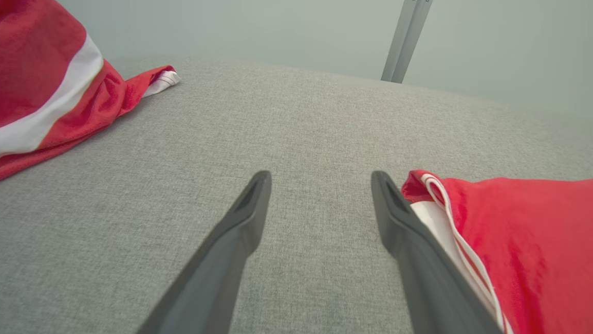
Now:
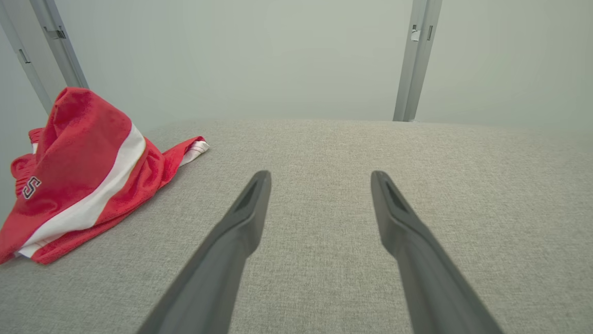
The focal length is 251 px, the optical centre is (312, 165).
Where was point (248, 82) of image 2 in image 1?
[229, 22]
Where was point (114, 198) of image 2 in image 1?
[62, 120]
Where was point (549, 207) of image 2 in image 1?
[530, 173]
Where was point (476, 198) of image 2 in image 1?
[463, 158]
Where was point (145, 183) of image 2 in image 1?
[101, 107]
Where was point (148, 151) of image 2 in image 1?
[107, 73]
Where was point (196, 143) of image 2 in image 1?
[165, 72]
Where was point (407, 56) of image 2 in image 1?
[403, 16]
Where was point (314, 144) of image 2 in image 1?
[300, 90]
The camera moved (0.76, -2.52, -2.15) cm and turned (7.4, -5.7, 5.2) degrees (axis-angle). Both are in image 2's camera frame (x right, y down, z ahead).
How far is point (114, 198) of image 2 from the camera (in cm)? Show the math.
Same point in image 1: (62, 120)
Lens distortion: too large to triangulate
Depth by eye ≈ 24.1 cm
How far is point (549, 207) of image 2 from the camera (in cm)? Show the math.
Same point in image 1: (530, 173)
Lens distortion: too large to triangulate
Depth by eye ≈ 25.0 cm
